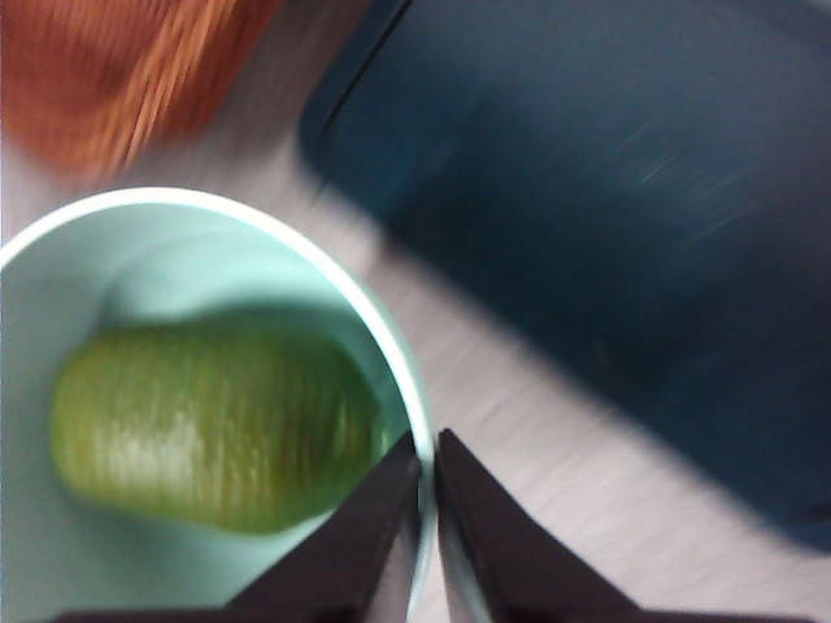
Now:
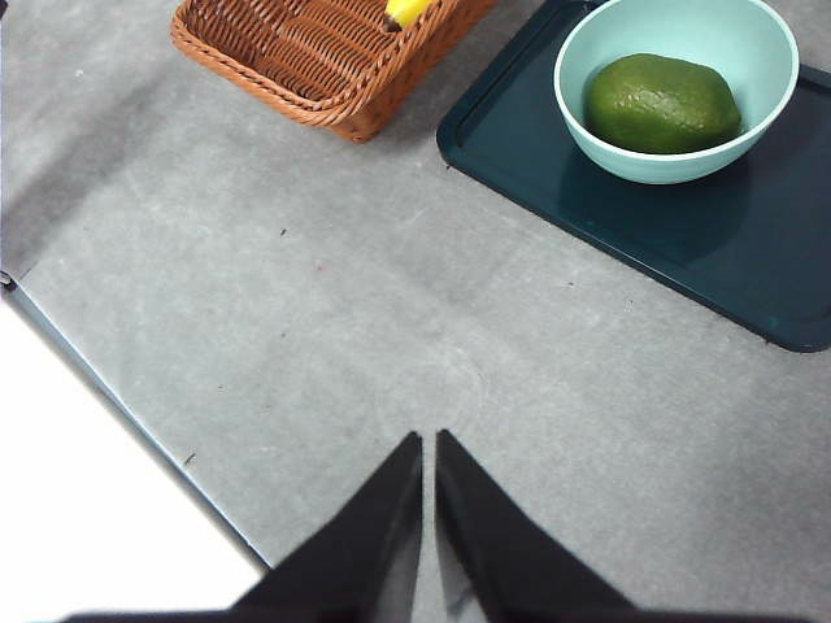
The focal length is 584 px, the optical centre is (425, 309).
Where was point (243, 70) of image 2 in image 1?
out of view
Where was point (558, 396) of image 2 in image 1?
hidden
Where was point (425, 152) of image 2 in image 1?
[283, 161]
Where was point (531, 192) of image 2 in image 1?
[443, 249]
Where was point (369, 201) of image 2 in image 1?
hidden
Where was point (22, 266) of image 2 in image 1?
out of view
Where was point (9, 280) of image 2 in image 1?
out of view
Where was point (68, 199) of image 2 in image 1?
out of view
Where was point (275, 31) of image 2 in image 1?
out of view
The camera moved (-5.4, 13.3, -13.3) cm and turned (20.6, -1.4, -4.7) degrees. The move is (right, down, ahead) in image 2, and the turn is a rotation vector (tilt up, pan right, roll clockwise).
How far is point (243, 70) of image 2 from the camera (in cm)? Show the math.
Same point in image 1: out of view, so can't triangulate
Depth by eye: about 38.5 cm
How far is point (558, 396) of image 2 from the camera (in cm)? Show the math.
Same point in image 1: hidden, so can't triangulate
Depth by eye: about 31.5 cm
